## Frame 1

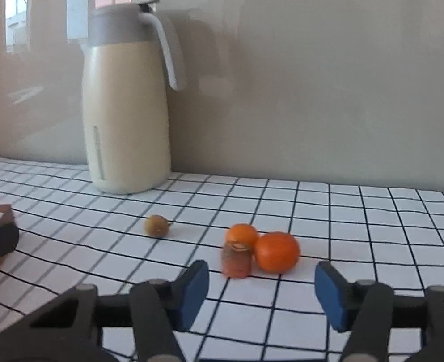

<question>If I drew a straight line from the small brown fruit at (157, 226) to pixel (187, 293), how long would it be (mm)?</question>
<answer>278 mm</answer>
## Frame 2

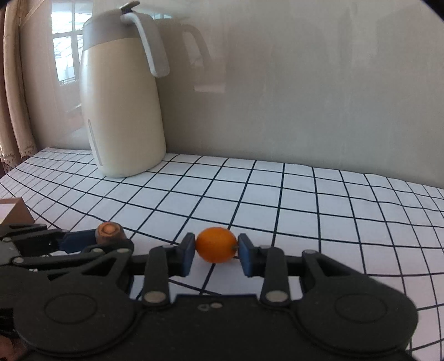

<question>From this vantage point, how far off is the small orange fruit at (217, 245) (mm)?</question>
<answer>137 mm</answer>
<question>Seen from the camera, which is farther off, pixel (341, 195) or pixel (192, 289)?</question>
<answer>Pixel (341, 195)</answer>
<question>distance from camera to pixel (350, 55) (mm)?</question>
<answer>207 mm</answer>
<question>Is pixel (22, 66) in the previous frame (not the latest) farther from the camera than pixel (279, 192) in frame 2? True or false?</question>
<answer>True</answer>
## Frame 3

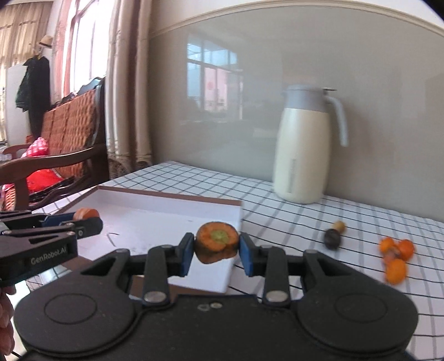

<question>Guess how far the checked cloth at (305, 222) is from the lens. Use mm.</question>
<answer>392 mm</answer>
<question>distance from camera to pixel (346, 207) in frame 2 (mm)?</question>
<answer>222 mm</answer>
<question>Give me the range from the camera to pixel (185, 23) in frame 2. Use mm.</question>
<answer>254 mm</answer>
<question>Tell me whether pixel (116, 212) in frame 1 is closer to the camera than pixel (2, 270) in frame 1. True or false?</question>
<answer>False</answer>
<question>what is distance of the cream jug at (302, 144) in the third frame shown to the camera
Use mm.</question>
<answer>418 mm</answer>
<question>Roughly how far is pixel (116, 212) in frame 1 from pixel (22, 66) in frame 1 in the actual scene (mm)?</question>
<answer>444 mm</answer>
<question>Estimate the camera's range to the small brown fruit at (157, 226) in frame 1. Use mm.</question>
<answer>369 mm</answer>
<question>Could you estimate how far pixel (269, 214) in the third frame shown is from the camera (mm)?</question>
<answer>424 mm</answer>
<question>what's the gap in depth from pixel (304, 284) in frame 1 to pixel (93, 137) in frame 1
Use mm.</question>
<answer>163 mm</answer>
